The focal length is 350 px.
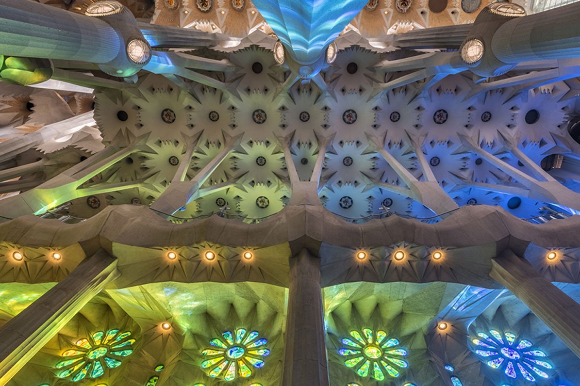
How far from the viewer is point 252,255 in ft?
28.7

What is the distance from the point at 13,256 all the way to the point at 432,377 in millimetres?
10893

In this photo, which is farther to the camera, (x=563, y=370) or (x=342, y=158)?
(x=342, y=158)

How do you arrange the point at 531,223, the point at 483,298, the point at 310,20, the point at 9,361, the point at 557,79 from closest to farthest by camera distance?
the point at 310,20
the point at 9,361
the point at 531,223
the point at 483,298
the point at 557,79

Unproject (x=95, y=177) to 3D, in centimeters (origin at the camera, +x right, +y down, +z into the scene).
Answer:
(-804, -63, 1589)

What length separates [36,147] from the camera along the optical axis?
16.8 metres

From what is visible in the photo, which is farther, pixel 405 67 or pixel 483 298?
pixel 405 67

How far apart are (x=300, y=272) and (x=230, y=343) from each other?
4283 mm

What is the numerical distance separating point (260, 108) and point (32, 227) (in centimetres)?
877

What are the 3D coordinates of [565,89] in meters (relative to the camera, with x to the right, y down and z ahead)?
(11.86, -4.46, 14.08)

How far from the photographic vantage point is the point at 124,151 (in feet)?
48.0

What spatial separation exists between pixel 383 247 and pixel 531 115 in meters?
11.6

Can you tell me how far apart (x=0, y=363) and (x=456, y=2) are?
1971 centimetres

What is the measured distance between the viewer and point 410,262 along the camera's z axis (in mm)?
8467

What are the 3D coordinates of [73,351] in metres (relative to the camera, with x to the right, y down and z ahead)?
(-6.15, 4.58, 10.88)

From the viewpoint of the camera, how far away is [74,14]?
7.36 m

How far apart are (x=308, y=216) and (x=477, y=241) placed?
4.05m

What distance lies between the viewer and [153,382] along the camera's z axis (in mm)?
9855

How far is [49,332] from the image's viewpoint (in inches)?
268

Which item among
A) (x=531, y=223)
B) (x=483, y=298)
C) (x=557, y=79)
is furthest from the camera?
(x=557, y=79)

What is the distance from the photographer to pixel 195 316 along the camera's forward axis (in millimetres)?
10663

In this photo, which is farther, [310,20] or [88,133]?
[88,133]

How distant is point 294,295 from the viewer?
7132 mm
